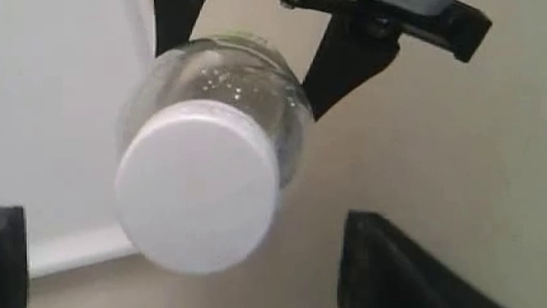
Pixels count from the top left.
- Not the length, the width: how wide is the white bottle cap at <199, 171>? No need to be exact.
- About 39 millimetres.
- What distance separates the white bottle cap at <199, 171> from the camera? No need to be exact.
- About 147 millimetres.
